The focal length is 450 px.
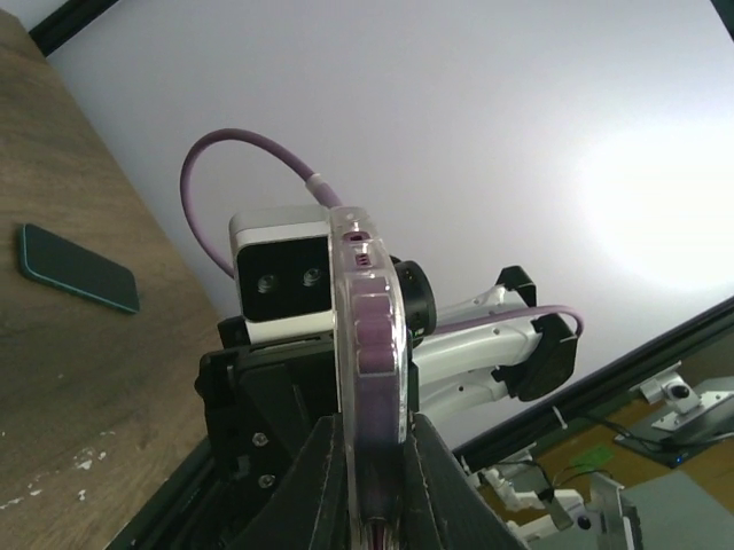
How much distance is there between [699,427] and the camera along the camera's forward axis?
2.152ft

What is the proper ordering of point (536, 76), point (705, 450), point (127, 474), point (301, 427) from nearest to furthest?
point (301, 427) < point (127, 474) < point (705, 450) < point (536, 76)

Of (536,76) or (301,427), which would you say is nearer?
(301,427)

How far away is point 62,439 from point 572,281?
746 millimetres

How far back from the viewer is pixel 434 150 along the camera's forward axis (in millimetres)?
765

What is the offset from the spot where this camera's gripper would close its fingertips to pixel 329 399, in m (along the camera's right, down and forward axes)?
(-0.020, 0.020, 0.111)

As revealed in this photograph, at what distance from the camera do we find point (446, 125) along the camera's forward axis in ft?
2.49

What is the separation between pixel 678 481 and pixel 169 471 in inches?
151.44

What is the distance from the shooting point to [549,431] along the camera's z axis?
0.78 m

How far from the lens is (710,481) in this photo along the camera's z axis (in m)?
3.25

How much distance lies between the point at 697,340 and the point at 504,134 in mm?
479

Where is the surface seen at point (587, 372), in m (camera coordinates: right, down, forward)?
(0.383, 0.166, 0.790)

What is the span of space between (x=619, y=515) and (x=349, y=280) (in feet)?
2.59

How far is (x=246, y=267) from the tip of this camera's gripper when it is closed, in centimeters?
10.0

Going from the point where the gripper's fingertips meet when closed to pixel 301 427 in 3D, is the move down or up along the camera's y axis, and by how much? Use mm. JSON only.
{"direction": "down", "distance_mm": 21}

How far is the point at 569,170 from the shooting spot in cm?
75.6

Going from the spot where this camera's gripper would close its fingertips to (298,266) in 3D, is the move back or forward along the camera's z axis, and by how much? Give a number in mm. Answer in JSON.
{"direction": "forward", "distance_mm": 86}

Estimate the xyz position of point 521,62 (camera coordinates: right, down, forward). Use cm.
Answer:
(24.9, -36.1, 74.1)

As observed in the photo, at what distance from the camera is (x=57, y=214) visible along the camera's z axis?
53.7 cm

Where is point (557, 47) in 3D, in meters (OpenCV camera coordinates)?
(0.308, -0.383, 0.736)

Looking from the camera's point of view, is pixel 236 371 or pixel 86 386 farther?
pixel 86 386

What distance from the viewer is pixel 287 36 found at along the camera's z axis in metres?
0.76

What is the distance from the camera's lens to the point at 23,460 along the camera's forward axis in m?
0.34

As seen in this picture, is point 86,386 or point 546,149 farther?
point 546,149

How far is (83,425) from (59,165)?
0.38m

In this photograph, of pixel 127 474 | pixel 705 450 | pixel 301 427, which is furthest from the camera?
pixel 705 450

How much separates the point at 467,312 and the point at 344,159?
0.47 metres
